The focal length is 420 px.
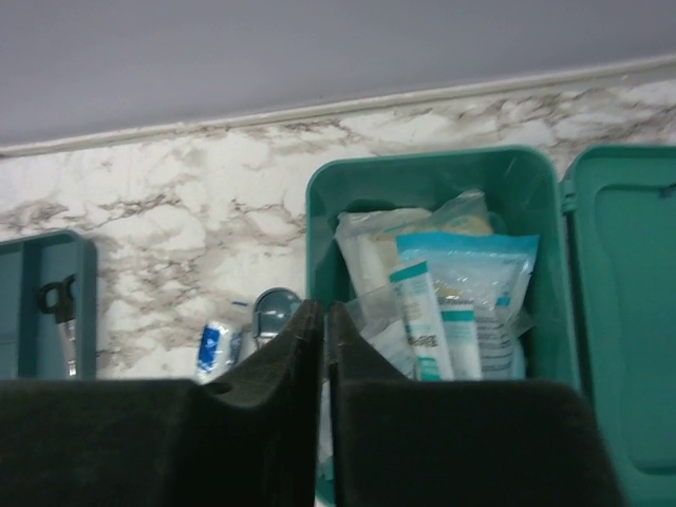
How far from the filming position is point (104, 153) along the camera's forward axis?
474 mm

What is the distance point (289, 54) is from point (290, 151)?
0.308 ft

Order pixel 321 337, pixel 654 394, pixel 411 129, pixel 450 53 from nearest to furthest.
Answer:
1. pixel 321 337
2. pixel 654 394
3. pixel 450 53
4. pixel 411 129

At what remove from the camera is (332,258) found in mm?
328

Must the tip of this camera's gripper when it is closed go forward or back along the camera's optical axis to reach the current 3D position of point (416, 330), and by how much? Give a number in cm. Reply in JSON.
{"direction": "forward", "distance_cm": 13.2}

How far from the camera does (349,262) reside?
0.333 meters

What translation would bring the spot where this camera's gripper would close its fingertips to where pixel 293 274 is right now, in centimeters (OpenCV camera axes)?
(-4.1, -0.2, 25.2)

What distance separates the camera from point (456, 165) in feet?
0.914

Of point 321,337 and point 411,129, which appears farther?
point 411,129

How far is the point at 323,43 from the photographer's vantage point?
0.354 metres

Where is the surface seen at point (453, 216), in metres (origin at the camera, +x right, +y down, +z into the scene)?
(0.087, -0.031, 0.321)

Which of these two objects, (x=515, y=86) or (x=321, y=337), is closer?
(x=321, y=337)

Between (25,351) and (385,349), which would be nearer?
(385,349)

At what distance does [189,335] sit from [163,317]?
3.6 cm

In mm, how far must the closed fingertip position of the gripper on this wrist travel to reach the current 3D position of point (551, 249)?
171

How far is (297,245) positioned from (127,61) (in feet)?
0.741

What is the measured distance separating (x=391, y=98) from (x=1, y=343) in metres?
0.496

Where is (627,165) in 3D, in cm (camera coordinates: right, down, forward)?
(18.6, -5.9, 26.5)

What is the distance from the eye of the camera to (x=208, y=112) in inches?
17.72

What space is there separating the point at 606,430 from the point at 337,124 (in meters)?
0.339

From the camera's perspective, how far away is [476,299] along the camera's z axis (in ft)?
0.914

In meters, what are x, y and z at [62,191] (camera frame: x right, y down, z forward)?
(-0.324, -0.075, 0.476)

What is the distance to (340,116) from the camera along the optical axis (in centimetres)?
42.3

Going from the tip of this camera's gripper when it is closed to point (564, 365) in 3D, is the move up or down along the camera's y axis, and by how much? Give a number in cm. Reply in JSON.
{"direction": "down", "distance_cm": 4.4}

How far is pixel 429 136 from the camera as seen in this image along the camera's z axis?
40.1 cm

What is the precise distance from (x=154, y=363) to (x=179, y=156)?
0.221 metres

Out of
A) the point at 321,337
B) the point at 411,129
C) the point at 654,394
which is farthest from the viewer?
the point at 411,129
